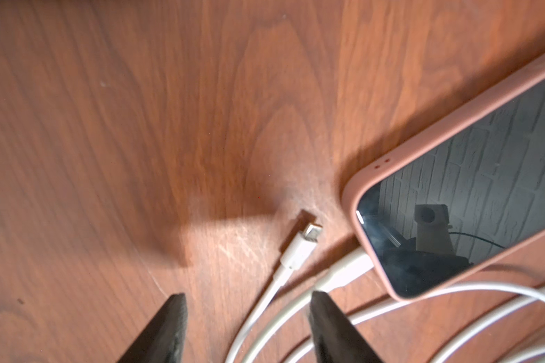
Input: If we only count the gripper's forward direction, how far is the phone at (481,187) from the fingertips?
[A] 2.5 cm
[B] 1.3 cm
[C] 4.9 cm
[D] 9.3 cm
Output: A
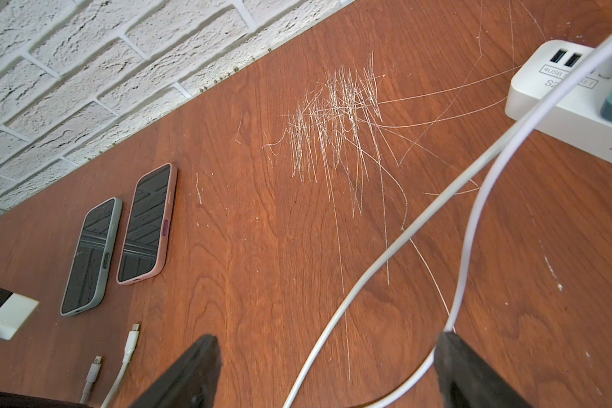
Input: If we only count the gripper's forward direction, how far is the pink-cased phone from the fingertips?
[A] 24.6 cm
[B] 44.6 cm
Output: A
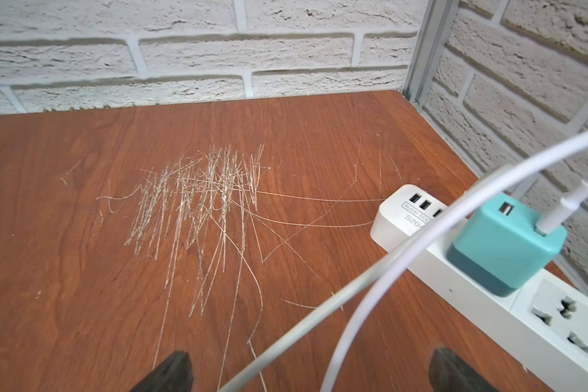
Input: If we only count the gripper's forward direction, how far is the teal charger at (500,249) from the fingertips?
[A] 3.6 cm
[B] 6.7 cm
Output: B
